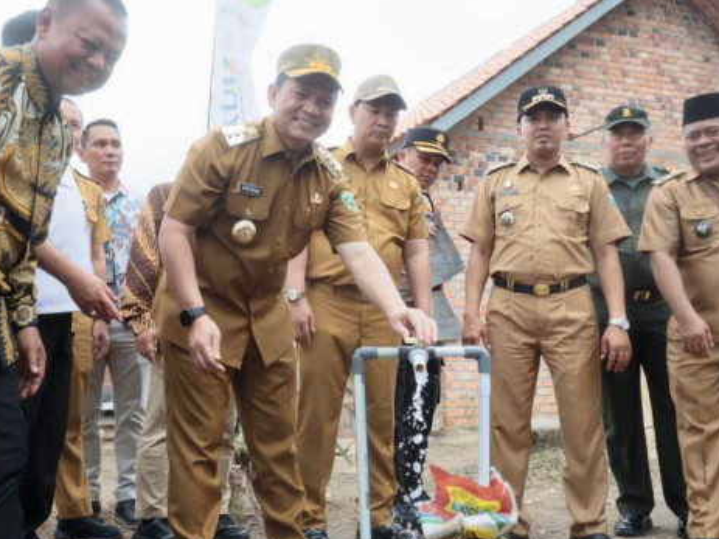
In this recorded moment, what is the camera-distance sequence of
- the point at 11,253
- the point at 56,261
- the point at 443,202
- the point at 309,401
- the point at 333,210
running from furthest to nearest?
the point at 443,202, the point at 309,401, the point at 333,210, the point at 56,261, the point at 11,253

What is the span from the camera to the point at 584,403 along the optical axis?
3970 mm

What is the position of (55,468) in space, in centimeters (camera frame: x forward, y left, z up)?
(323, 131, -85)

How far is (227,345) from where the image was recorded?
2950 mm

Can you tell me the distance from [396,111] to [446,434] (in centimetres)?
509

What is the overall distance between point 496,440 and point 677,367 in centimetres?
101

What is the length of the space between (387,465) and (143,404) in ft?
5.60

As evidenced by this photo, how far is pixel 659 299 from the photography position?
4.51 meters

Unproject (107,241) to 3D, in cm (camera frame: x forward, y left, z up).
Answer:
(458, 152, 17)

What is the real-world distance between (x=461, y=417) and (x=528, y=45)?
177 inches

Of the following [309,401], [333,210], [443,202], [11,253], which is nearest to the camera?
[11,253]

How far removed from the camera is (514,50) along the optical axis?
9.97 meters

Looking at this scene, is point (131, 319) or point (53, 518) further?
point (53, 518)

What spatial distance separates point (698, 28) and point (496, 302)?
8.38 meters

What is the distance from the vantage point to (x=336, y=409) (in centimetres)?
379

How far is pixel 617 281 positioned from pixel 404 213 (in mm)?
1190

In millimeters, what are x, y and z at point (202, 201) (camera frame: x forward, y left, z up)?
(2854, 589, 256)

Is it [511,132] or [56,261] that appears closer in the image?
[56,261]

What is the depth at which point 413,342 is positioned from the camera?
2273 mm

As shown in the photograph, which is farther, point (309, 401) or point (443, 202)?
point (443, 202)

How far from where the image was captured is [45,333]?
3185 mm

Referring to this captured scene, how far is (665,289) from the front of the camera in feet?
13.1

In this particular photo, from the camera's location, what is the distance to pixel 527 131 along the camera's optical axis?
4.31 metres
